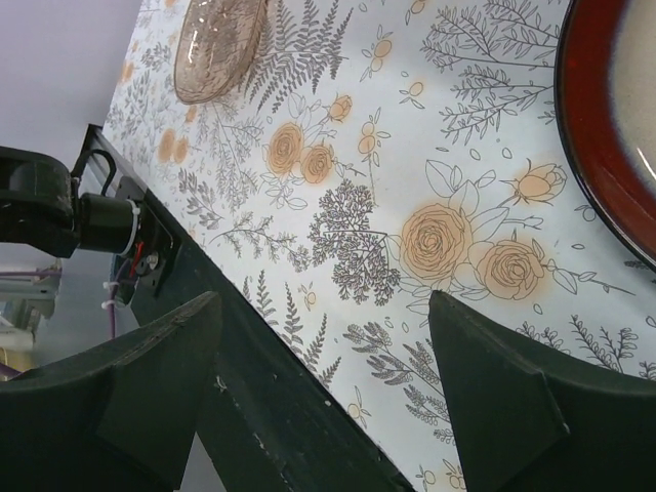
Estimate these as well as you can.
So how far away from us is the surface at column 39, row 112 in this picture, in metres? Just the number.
0.612
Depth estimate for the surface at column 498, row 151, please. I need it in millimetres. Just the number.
188
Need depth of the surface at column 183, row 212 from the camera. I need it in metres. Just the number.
0.400
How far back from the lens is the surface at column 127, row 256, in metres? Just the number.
0.457
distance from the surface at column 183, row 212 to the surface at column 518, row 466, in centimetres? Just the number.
37.7
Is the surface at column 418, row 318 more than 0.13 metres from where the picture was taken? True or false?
True
